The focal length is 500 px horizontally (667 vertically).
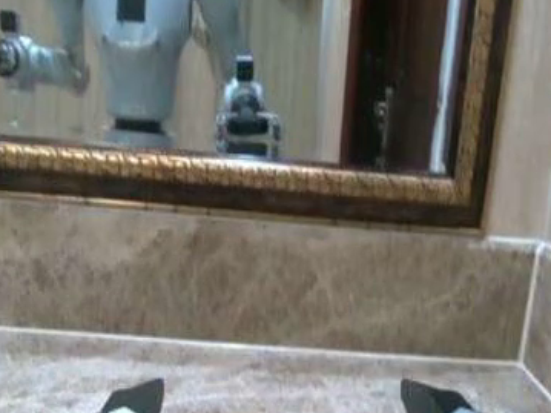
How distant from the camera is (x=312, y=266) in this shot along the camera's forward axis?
1.952ft

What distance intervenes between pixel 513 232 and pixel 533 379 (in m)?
0.13

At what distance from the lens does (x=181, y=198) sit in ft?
1.87

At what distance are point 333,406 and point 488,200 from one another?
0.921ft

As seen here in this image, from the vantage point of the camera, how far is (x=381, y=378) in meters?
0.57

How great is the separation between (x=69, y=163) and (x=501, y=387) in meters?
0.53

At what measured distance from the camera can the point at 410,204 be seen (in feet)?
1.94

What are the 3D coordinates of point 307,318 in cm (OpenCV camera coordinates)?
(3.9, 10.1, 60.1)

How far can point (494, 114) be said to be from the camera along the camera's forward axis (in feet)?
1.95

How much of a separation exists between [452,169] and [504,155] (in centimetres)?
8.8

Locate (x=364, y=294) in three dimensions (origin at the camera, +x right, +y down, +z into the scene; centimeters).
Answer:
(10.7, 7.9, 60.3)

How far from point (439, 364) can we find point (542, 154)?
0.760ft

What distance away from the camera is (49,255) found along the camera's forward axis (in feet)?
1.91

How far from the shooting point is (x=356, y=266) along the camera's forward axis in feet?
1.96

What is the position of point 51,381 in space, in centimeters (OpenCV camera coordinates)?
(-23.1, 13.6, 50.3)

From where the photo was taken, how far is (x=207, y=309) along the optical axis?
23.31 inches

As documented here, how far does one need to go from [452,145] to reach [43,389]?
486 millimetres

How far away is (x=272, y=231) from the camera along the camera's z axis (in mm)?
585
